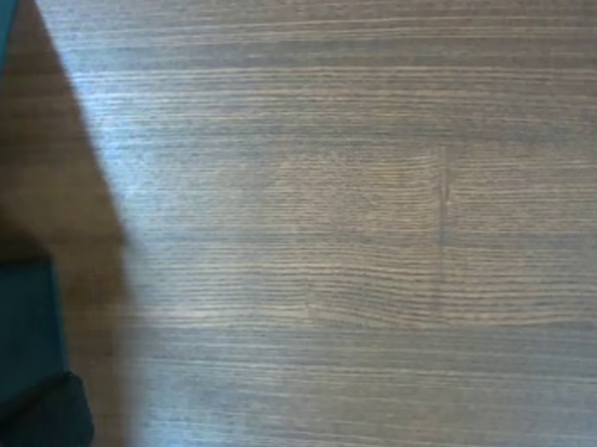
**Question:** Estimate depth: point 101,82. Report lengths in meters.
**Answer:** 0.332 m

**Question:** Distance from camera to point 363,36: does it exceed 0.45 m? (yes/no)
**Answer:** No

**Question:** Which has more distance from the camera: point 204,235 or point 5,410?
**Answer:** Point 204,235

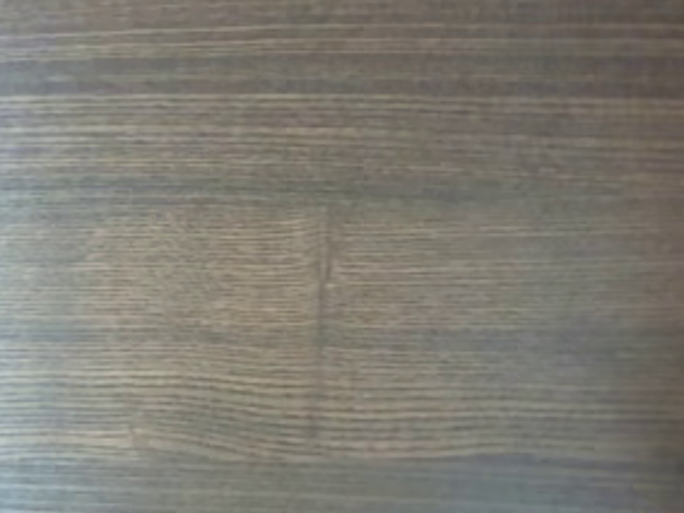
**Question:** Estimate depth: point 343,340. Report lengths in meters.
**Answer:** 0.317 m

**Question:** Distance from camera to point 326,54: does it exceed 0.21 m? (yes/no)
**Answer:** Yes

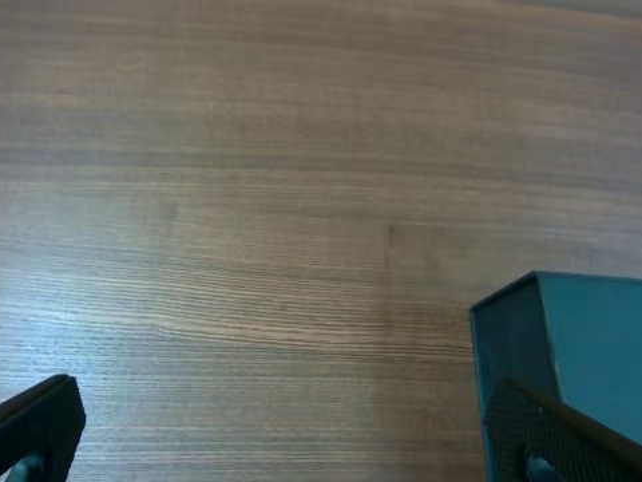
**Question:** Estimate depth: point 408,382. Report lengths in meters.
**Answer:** 0.298 m

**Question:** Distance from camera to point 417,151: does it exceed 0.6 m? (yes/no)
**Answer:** No

